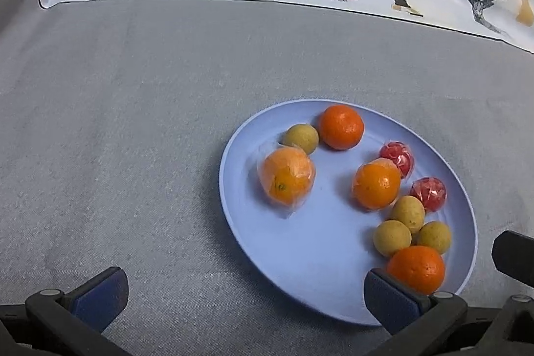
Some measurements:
If objects in the photo were listed from top to bottom, which of the yellow fruit located at column 390, row 237 or the orange fruit located at column 342, row 126 would come earlier?
a) the yellow fruit
b) the orange fruit
Answer: b
If this photo were printed on thin paper and viewed from the printed side, on which side would the yellow fruit located at column 390, row 237 be: right or left?
a) right
b) left
Answer: a
If a hand at the photo's centre retreats from the yellow fruit located at column 390, row 237, does it go left or right?
a) left
b) right
Answer: a
Ranking the objects by how close they appear to the image's bottom edge, closest first, does the orange fruit located at column 342, row 126 rank above the yellow fruit located at column 390, row 237?
a) yes
b) no
Answer: b
